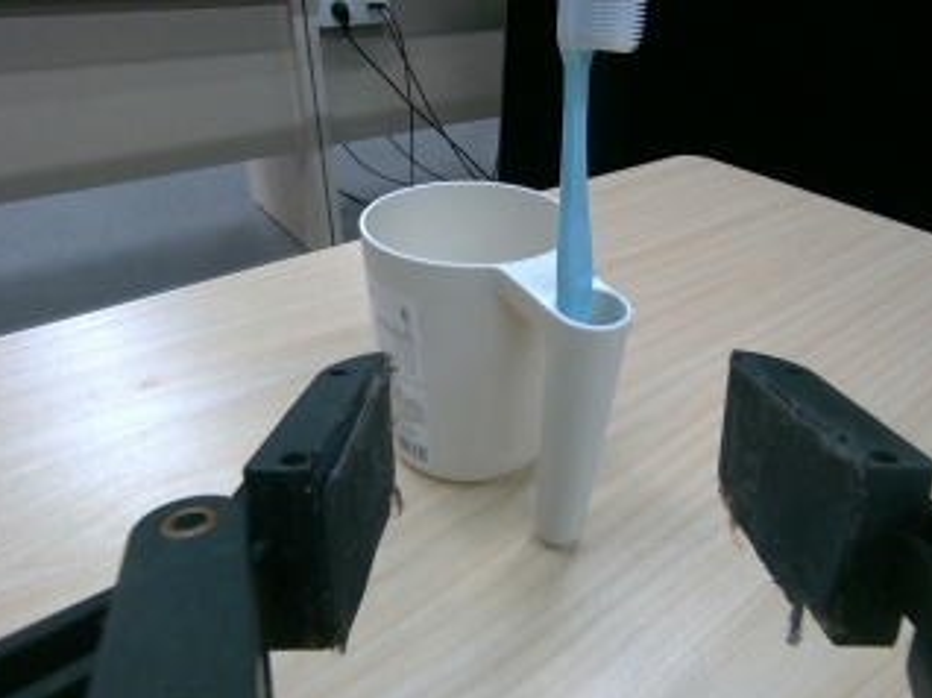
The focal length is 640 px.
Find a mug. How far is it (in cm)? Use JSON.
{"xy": [502, 368], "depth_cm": 21.6}
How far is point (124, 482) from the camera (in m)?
0.247
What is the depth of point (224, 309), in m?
0.354
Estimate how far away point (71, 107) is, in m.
1.228
